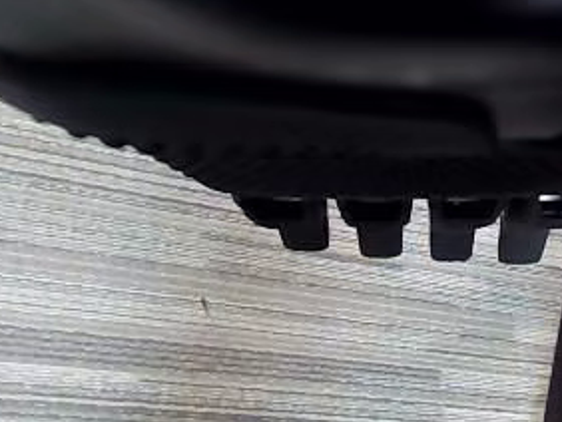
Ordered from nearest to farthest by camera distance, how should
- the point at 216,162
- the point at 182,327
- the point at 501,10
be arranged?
the point at 501,10, the point at 216,162, the point at 182,327

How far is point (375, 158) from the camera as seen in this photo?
6.7 cm

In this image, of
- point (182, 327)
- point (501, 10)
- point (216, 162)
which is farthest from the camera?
point (182, 327)

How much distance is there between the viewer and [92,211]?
2.083 feet

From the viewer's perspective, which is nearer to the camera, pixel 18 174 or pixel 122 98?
pixel 122 98

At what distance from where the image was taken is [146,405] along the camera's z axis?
56.6cm

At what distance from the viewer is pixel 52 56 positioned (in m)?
0.06

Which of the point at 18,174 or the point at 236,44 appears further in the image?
the point at 18,174

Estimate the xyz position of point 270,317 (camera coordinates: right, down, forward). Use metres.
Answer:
(-0.012, 0.108, 0.613)

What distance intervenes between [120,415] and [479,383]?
1.179 ft

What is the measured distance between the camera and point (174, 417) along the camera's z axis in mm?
564

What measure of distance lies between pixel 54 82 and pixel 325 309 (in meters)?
0.58

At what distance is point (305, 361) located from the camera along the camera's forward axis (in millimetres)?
599

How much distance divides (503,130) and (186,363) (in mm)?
564

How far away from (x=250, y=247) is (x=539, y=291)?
0.34m

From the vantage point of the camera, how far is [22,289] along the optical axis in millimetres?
597

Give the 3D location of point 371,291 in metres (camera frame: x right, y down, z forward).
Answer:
(0.095, 0.086, 0.639)

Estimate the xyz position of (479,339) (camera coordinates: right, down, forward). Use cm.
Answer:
(21.8, 14.2, 63.0)

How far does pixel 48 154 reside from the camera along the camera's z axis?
653mm

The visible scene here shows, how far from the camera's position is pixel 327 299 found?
0.63 meters

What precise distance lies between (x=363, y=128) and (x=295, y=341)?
565 millimetres

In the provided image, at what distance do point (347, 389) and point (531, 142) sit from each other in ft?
1.87
